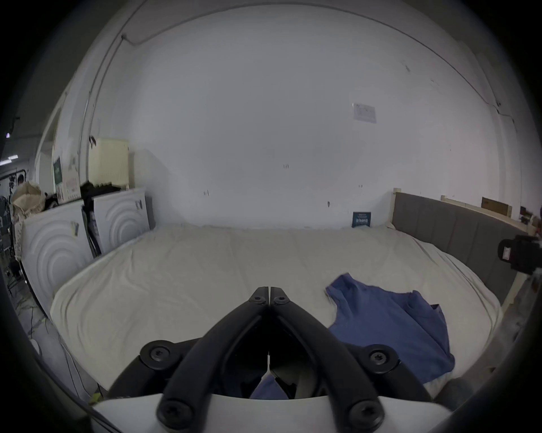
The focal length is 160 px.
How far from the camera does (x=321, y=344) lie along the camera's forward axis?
4.9 centimetres

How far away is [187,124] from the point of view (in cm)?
111.0

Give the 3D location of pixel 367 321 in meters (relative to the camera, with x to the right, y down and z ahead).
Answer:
(0.270, 0.292, 0.334)

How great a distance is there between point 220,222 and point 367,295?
1.15 m

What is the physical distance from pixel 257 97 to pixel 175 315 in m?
1.42

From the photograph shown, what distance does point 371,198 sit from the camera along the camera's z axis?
1.17 metres

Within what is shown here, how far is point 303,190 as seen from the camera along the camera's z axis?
47.07 inches

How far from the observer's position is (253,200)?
4.050ft

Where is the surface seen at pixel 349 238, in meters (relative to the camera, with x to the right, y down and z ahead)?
(0.491, 0.134, 0.930)

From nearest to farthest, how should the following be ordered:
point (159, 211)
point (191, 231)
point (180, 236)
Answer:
point (180, 236)
point (191, 231)
point (159, 211)

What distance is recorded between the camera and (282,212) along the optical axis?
1243 mm

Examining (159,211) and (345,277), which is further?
(159,211)

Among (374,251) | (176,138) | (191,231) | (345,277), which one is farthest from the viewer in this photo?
(176,138)

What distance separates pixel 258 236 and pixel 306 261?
389mm

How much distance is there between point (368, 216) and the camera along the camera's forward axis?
1.21 m

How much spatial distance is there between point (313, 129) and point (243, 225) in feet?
3.08

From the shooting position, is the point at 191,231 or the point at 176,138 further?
the point at 176,138

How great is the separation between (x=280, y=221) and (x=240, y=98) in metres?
1.06

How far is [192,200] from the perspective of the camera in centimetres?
126.4

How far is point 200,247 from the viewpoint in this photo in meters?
0.79

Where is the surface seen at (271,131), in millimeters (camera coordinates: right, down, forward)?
(-1, -652, 1105)

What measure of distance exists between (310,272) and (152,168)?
1.58 metres

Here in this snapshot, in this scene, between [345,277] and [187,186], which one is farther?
[187,186]
